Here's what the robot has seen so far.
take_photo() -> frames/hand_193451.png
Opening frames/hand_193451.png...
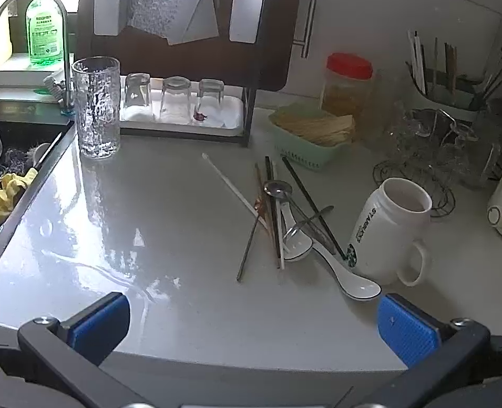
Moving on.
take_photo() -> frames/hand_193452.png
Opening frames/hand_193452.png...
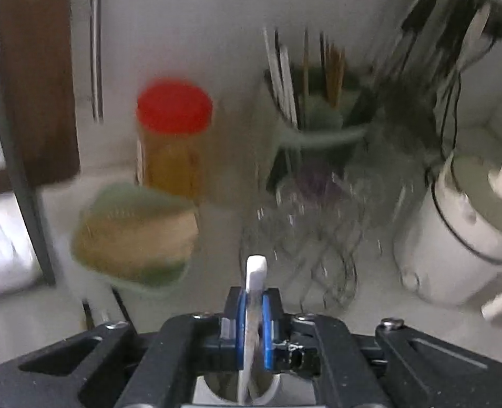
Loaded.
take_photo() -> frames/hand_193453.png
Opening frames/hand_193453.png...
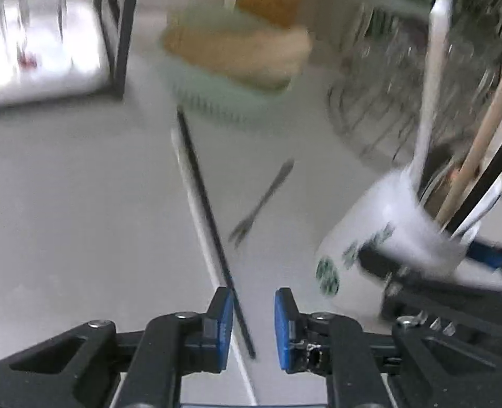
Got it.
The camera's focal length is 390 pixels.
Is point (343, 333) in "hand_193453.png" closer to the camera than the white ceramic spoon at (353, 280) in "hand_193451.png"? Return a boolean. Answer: True
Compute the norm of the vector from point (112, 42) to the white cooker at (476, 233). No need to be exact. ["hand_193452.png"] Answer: Approx. 0.49 metres
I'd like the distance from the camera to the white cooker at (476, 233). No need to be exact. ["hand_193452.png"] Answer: Approx. 0.43 metres
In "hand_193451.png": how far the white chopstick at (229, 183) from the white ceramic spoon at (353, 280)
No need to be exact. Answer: Approx. 0.24 metres
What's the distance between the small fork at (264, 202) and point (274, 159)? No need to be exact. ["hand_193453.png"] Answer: Approx. 0.06 metres
